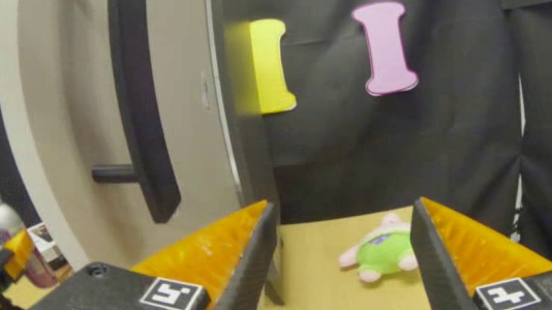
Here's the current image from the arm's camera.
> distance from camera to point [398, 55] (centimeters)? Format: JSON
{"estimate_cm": 94.4}
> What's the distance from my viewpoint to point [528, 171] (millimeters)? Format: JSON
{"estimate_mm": 1052}
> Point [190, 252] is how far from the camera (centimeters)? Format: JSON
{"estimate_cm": 12.1}
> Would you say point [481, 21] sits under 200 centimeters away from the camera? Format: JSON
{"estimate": true}
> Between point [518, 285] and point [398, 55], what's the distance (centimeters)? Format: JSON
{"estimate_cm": 101.0}
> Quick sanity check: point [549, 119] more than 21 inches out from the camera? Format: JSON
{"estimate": true}
